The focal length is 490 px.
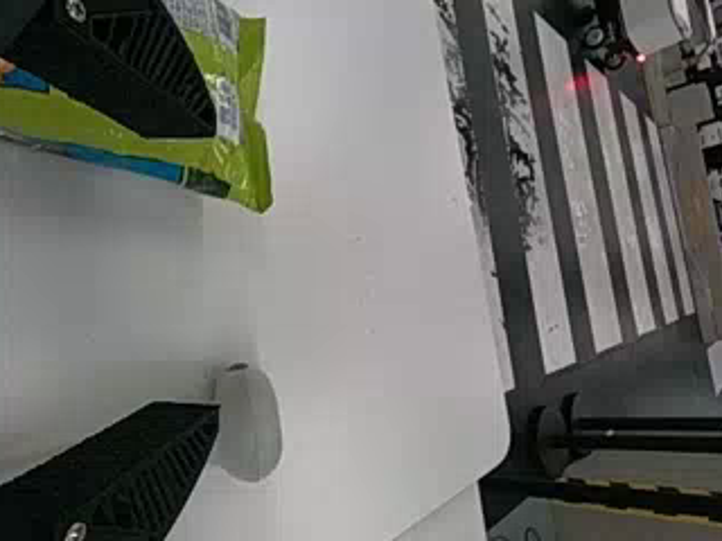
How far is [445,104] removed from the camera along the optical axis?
0.625 metres

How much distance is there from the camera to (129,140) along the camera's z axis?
0.277m

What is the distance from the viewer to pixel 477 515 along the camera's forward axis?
58.6 centimetres

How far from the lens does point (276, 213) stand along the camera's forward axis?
1.316ft

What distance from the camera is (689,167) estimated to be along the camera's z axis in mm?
5975

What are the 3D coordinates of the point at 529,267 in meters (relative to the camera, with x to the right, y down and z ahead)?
(0.845, -0.017, 2.401)

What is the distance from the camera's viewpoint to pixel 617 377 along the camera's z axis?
9.956 ft

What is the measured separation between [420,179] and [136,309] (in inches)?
13.49

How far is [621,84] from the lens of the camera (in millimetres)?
4537

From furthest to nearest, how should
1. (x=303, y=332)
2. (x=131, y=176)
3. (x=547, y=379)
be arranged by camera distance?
(x=547, y=379), (x=303, y=332), (x=131, y=176)

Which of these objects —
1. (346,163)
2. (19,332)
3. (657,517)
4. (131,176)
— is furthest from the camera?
(657,517)

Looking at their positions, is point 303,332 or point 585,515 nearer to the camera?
point 303,332

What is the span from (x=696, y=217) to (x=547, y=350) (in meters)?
4.834

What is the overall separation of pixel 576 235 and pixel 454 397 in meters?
2.762

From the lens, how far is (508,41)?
272.1 cm

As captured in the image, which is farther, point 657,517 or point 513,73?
point 513,73

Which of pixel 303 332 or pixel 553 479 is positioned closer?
pixel 303 332

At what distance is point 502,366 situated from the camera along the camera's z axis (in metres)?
2.058

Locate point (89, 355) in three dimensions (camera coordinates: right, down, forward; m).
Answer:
(-0.153, 0.048, 0.289)

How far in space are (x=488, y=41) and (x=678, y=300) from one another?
369.2 cm

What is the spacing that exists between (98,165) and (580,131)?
3665mm

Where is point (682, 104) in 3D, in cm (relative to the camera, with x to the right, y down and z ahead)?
(378.7, -195.9, 544.1)

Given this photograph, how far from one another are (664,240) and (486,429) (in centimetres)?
513.3
